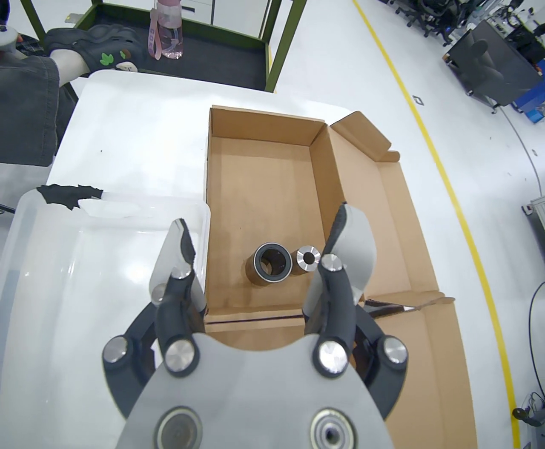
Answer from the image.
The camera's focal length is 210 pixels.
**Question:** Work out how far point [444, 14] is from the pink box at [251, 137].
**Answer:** There isn't a pink box in this view.

